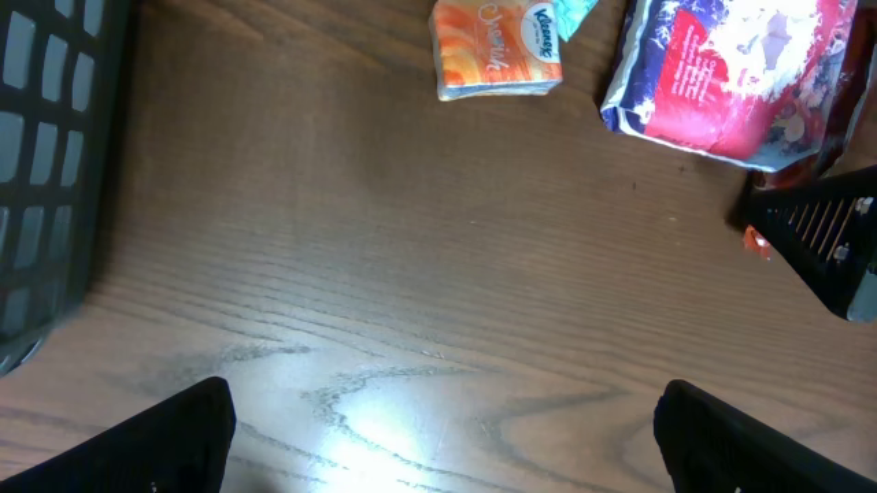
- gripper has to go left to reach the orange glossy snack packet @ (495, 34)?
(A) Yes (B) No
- B
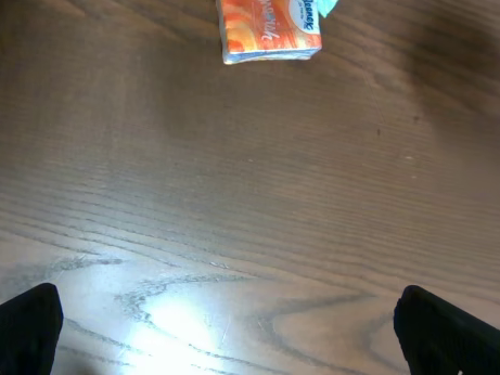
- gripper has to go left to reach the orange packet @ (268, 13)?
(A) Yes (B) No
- B
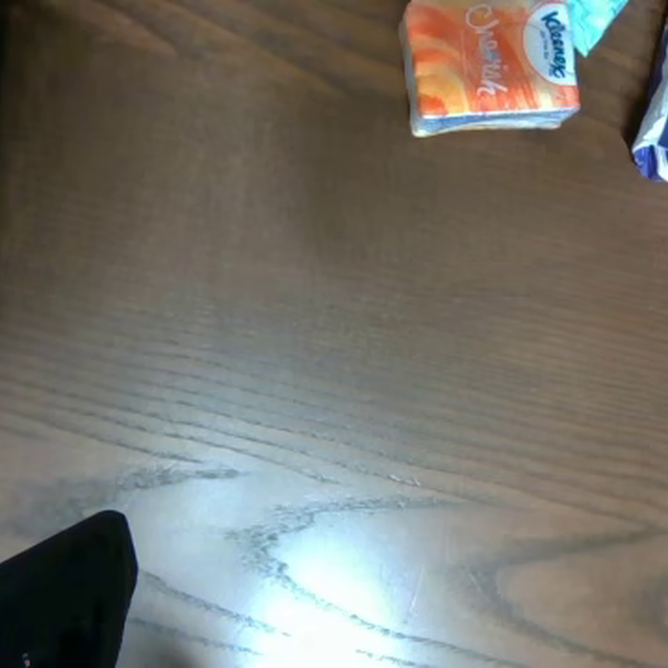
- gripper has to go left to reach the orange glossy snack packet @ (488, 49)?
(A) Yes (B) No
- B
